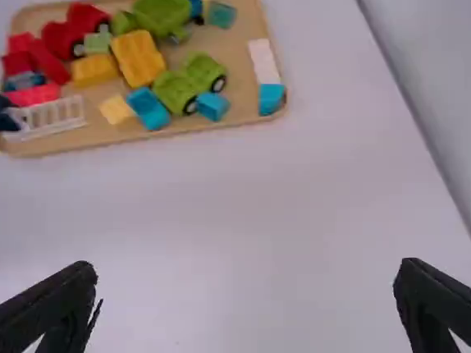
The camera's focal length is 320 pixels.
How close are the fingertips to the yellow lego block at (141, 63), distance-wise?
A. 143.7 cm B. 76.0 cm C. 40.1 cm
C. 40.1 cm
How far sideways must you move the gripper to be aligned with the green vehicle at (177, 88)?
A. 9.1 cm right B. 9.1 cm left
B. 9.1 cm left
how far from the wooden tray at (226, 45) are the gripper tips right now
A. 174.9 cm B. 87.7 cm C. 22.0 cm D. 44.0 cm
D. 44.0 cm
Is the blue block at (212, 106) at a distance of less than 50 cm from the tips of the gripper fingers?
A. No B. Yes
B. Yes
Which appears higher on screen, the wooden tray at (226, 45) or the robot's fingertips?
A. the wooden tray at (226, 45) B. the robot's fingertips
A. the wooden tray at (226, 45)
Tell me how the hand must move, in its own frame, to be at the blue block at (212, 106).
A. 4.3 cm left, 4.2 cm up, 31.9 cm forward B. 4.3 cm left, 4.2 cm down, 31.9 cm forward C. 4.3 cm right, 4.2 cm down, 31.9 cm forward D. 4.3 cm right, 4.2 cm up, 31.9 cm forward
B. 4.3 cm left, 4.2 cm down, 31.9 cm forward
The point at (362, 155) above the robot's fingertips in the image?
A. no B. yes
B. yes
